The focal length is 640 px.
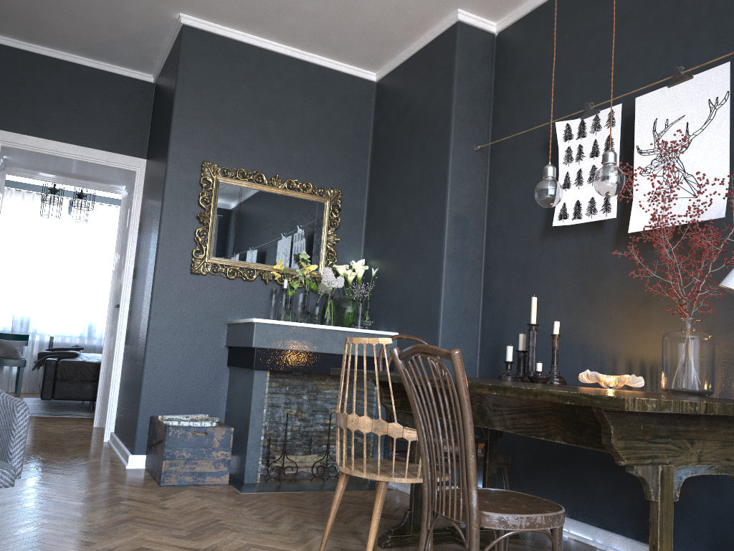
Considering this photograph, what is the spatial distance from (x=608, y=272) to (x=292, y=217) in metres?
2.31

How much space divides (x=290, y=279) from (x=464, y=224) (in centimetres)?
133

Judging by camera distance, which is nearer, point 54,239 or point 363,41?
point 363,41

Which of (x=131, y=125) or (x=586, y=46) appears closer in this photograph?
(x=586, y=46)

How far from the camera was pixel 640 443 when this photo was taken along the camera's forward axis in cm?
167

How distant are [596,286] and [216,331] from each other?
2449mm

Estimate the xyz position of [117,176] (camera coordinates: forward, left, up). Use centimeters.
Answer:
(562, 220, 97)

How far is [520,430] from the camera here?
6.75 ft

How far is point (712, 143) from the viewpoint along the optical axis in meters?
2.58

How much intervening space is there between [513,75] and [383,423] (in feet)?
8.64

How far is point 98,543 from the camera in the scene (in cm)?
243

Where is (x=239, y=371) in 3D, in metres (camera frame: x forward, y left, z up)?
(4.10, 0.82, -0.56)

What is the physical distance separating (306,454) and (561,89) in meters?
2.88

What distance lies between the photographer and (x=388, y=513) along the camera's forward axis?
10.7 ft

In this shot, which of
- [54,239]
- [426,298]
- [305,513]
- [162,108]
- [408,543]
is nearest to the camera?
[408,543]

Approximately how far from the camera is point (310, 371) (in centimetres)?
395

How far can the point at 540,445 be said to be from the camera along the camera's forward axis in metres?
3.35

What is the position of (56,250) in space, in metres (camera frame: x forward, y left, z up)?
(9.00, 4.39, 0.50)

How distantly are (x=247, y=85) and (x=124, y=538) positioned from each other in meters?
3.14

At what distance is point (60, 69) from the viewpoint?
16.4 ft

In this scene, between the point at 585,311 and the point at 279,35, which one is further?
the point at 279,35

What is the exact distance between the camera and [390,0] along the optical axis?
395 centimetres

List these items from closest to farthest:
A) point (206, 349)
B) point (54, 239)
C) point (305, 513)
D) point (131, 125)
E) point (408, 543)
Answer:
point (408, 543) → point (305, 513) → point (206, 349) → point (131, 125) → point (54, 239)
